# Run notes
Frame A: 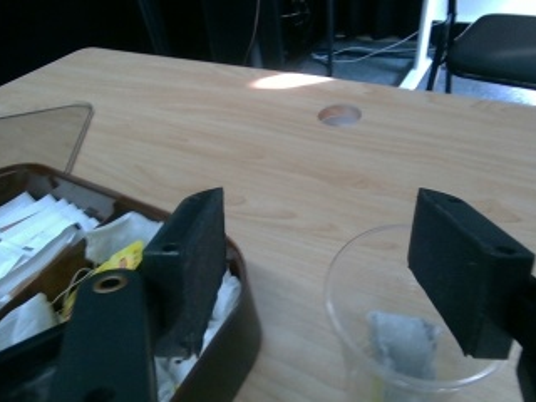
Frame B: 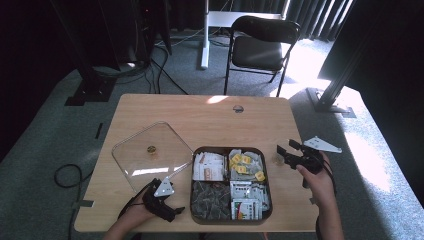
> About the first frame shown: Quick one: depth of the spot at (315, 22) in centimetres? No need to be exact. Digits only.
195
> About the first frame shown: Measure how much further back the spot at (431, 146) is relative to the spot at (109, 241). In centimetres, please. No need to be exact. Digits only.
11
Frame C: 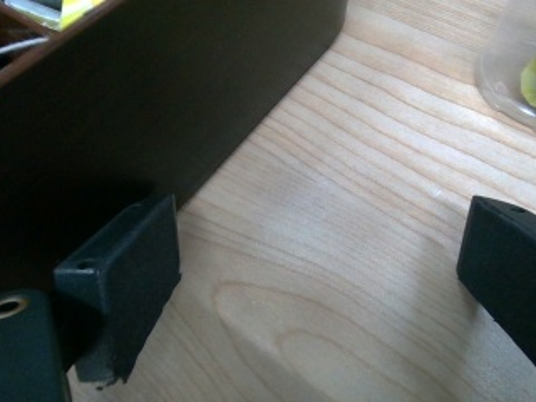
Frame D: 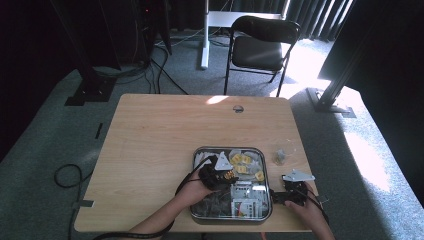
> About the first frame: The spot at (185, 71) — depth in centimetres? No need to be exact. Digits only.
56
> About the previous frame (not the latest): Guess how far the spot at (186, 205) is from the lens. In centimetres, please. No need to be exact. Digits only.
11
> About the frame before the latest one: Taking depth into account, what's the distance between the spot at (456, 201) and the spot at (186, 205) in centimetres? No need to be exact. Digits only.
8
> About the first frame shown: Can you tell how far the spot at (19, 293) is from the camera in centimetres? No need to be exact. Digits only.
21
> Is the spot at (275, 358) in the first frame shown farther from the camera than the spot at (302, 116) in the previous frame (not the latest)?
Yes.
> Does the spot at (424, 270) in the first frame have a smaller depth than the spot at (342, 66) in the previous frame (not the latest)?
Yes.
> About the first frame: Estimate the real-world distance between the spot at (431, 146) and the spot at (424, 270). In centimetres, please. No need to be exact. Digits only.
29
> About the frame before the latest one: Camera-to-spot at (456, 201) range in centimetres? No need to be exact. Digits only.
11
